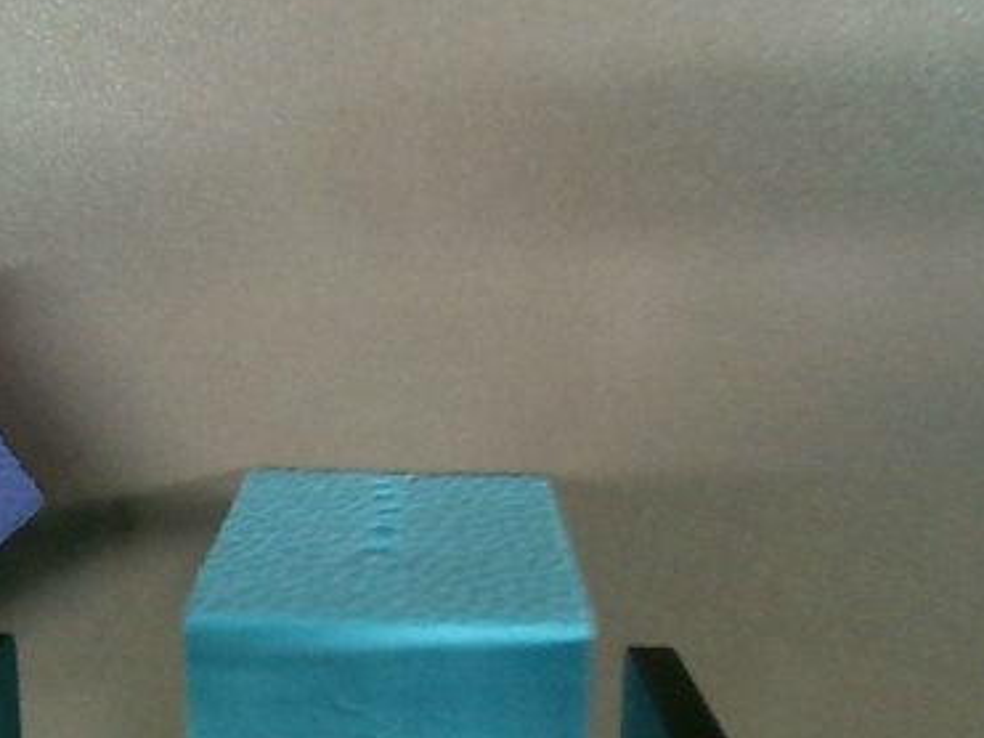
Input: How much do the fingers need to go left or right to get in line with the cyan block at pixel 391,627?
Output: right by 1.1 centimeters
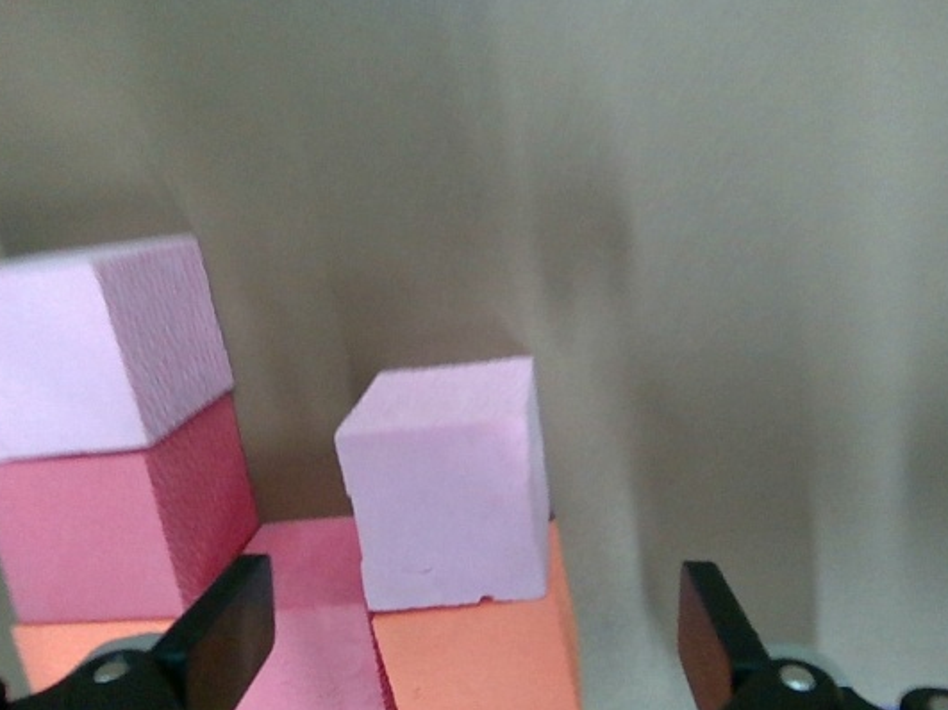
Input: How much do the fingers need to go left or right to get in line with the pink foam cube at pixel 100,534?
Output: left by 12.4 centimeters
